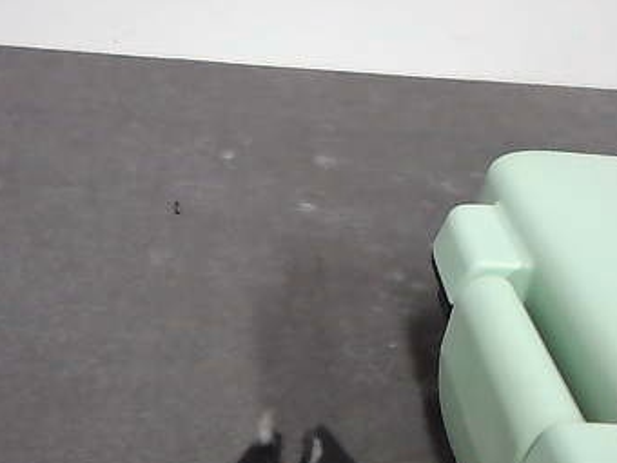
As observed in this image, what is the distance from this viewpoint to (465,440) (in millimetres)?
274

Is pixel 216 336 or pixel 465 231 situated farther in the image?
pixel 216 336

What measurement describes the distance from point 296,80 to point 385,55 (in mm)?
86

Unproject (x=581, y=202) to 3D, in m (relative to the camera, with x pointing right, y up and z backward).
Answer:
(0.103, 0.011, -0.313)

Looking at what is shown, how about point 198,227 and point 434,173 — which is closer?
point 198,227

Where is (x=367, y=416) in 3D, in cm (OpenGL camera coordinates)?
(2.3, -7.4, -32.5)

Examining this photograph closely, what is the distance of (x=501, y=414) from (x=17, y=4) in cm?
56.3

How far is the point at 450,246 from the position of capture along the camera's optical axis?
0.307 metres

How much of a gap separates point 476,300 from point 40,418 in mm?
165

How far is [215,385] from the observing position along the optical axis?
0.330 m

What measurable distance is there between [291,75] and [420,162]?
7.17 inches

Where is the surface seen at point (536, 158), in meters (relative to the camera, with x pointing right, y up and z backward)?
(0.095, 0.030, -0.347)

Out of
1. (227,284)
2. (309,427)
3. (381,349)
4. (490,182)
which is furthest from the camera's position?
(227,284)

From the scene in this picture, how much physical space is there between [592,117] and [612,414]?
19.43 inches

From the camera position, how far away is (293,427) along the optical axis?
0.314 meters

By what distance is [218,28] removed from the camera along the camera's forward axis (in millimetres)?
686

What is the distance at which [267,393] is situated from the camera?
33.1 cm

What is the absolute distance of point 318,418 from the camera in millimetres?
321

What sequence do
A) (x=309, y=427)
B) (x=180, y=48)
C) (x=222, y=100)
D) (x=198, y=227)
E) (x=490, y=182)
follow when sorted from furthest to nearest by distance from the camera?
(x=180, y=48) → (x=222, y=100) → (x=198, y=227) → (x=490, y=182) → (x=309, y=427)

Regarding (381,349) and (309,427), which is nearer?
(309,427)

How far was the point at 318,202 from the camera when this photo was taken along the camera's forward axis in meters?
0.486

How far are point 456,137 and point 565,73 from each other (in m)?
0.191

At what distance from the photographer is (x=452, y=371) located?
0.289m
